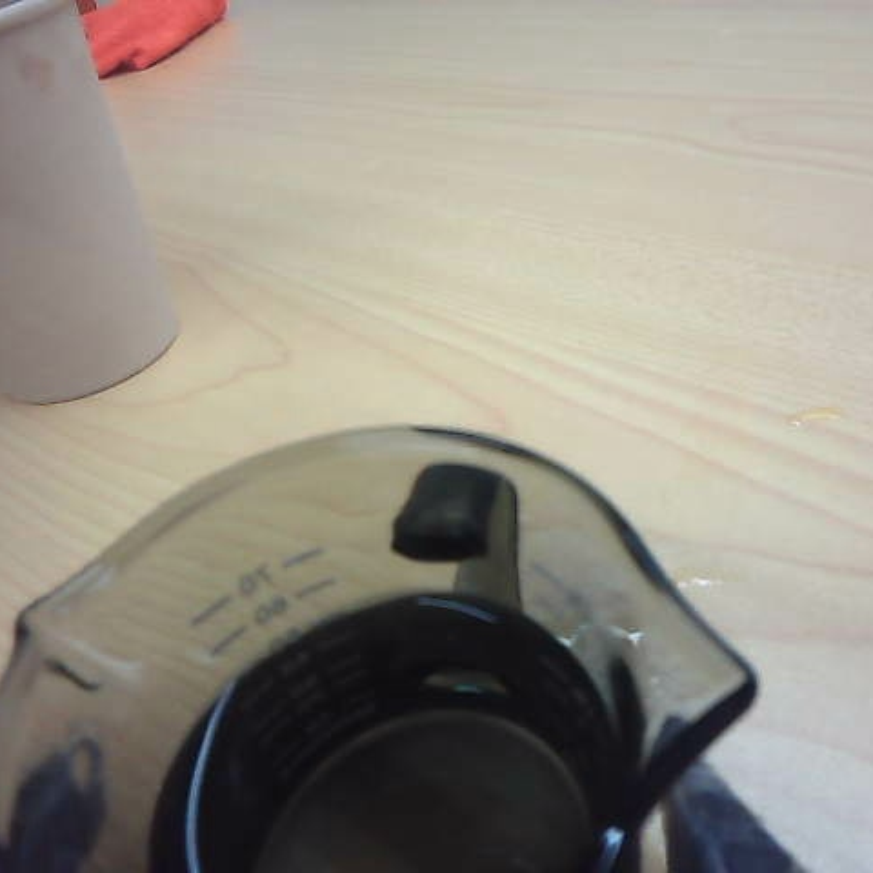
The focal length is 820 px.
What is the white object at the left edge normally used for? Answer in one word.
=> Drinking
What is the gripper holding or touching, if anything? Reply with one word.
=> Jug
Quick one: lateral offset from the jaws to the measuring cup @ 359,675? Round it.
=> left 1 centimeter
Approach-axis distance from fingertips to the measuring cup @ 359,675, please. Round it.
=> 4 centimeters
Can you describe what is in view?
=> A see-through, smoky-tinted measuring cup with printed markings and pouring spouts is close to the camera, above a light wood-grain surface. A plain white cup stands at the left, with something red and soft-looking behind it. There are a few small wet-looking spots on the surface to the right.
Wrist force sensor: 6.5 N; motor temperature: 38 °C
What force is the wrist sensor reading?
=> 6.5 N
